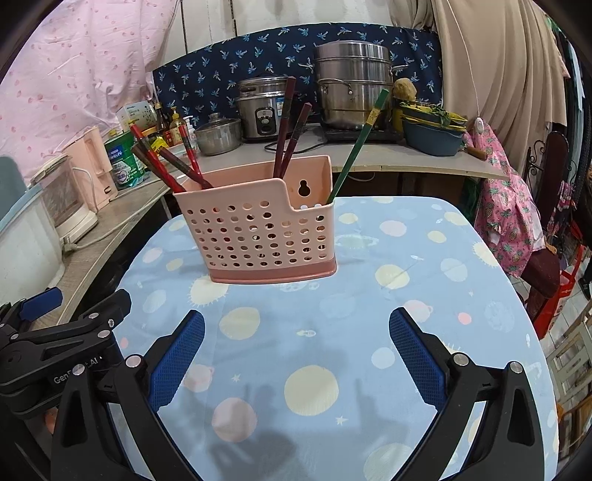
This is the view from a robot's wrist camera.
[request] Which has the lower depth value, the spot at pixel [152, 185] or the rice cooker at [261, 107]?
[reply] the spot at pixel [152, 185]
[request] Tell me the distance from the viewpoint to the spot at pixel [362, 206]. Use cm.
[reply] 43.6 cm
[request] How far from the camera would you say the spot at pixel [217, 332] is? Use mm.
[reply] 253 mm
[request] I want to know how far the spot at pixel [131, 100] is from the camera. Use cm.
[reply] 71.0 cm
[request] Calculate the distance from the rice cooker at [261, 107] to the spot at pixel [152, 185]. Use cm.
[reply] 45.6 cm
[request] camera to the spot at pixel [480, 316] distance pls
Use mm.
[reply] 211 mm
